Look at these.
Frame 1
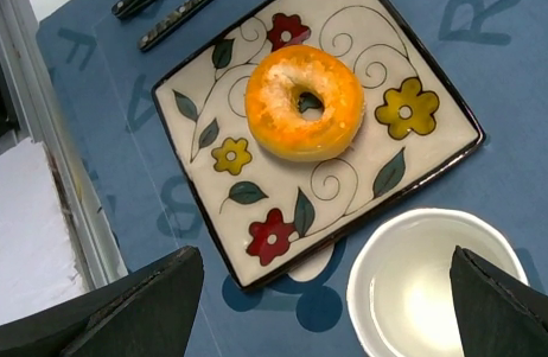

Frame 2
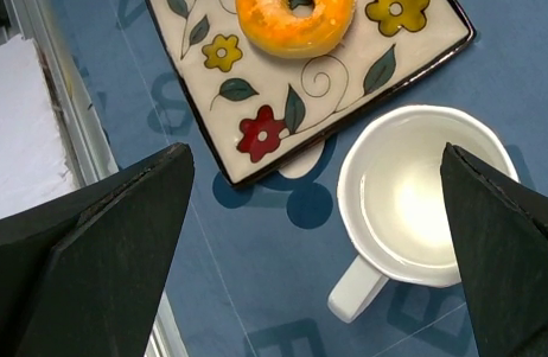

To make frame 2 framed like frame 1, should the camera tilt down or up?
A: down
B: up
B
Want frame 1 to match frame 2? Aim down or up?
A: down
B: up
A
